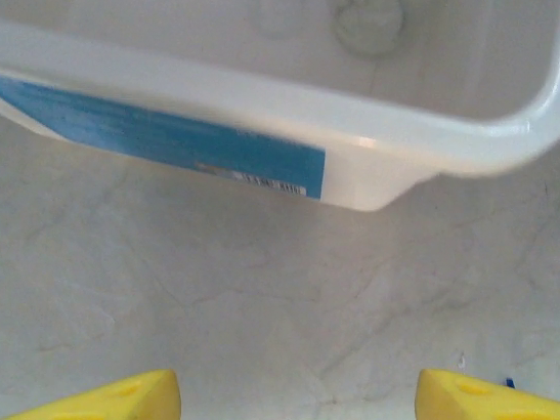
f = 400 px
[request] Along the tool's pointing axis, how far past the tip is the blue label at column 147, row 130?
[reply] 15.0cm
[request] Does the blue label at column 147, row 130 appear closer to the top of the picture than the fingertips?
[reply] yes
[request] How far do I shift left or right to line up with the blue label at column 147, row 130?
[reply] 7.8cm to the left
